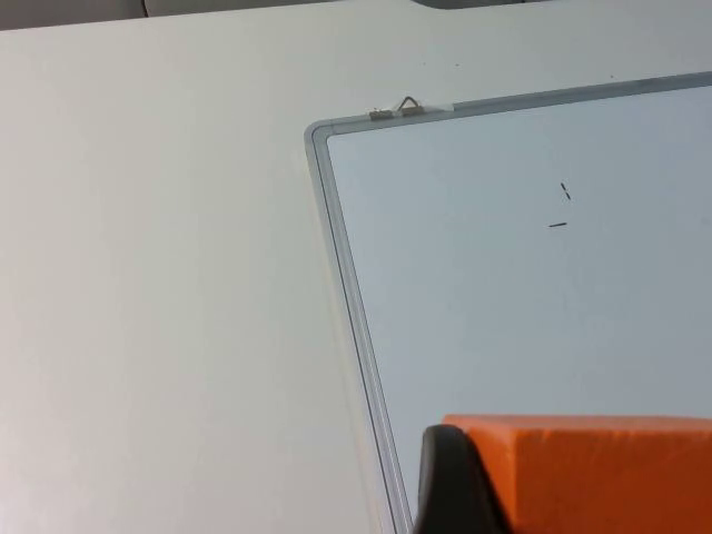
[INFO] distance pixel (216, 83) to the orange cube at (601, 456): 56.0 cm
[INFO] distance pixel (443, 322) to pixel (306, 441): 11.9 cm
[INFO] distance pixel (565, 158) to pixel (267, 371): 28.7 cm
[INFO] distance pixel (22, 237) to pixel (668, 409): 44.9 cm
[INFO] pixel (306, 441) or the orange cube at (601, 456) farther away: Pixel (306, 441)
